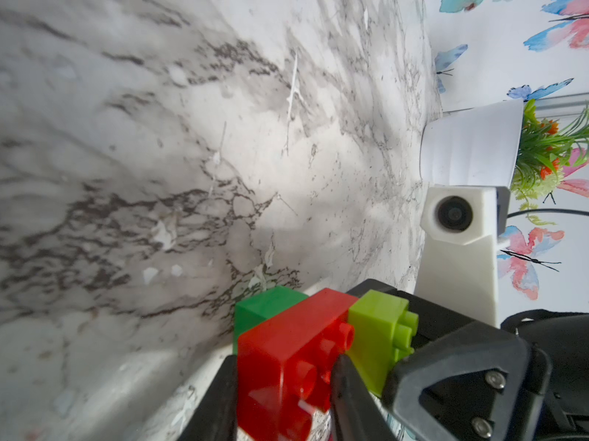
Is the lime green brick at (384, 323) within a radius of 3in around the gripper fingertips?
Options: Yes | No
Yes
